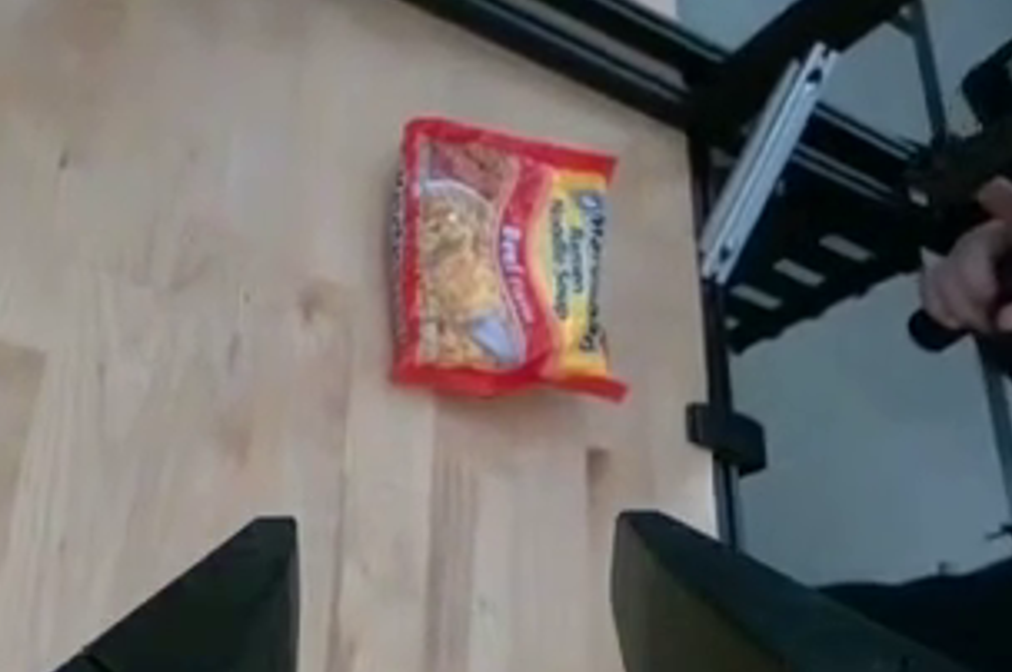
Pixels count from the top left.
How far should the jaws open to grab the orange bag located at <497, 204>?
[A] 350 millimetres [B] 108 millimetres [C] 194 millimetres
B
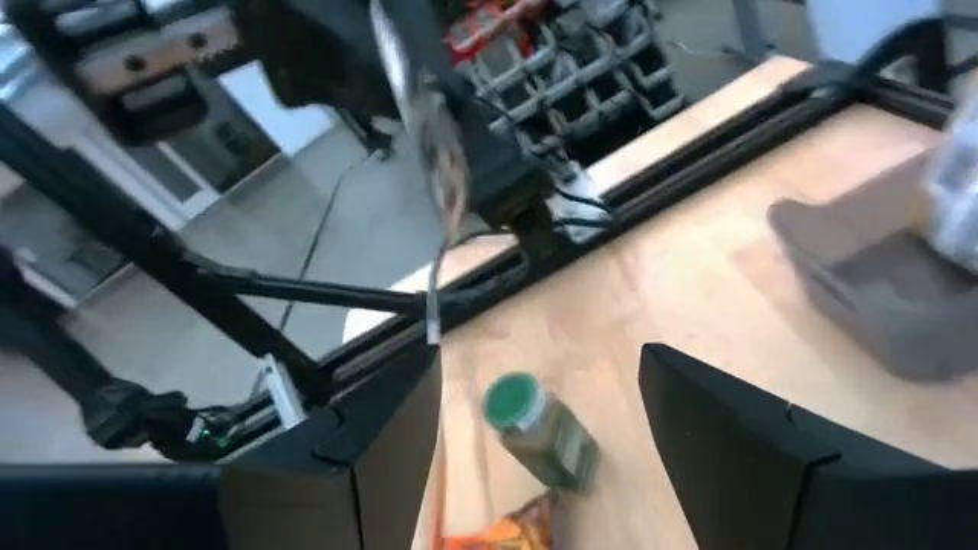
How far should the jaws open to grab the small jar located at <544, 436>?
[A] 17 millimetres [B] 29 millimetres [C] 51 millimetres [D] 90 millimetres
C
